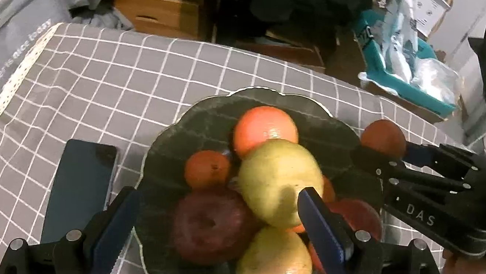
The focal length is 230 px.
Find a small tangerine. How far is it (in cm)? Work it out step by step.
Position in the image: (207, 169)
Edges: (184, 174), (230, 163)
Apparent size = √((230 − 184)² + (174 − 163)²) = 47 px
Actual size ≈ 4.5 cm
Distance = focal length × actual size ÷ apparent size = 230 × 4.5 ÷ 47 = 22.0 cm
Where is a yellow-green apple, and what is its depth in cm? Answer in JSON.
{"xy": [280, 182], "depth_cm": 13.5}
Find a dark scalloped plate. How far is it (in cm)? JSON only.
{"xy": [182, 122], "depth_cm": 22.0}
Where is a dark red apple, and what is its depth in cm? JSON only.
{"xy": [215, 227], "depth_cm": 16.0}
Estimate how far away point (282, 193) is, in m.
0.134
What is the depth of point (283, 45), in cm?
71.2
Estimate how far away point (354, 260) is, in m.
0.060
